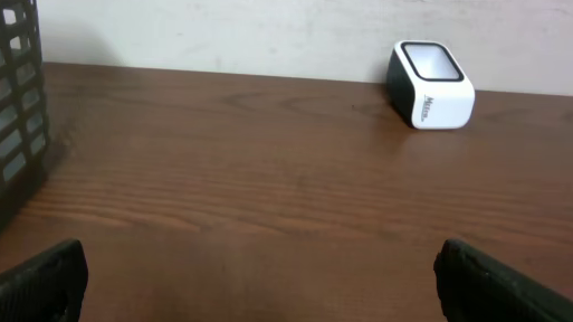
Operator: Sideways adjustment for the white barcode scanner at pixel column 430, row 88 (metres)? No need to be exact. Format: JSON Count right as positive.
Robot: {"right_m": 0.22}
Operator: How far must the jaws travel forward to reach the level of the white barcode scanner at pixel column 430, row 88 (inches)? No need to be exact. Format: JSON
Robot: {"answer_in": 15}
